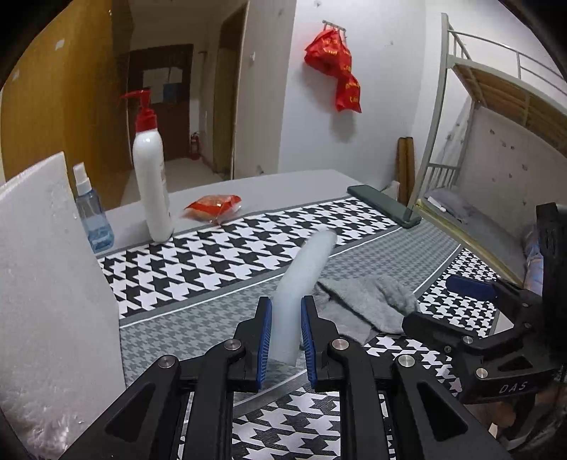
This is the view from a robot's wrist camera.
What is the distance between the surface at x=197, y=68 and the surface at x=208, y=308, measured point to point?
Best guess: 3.83 m.
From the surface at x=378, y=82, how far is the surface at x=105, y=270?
It's about 1.97 m.
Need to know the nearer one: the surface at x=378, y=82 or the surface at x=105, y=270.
Should be the surface at x=105, y=270.
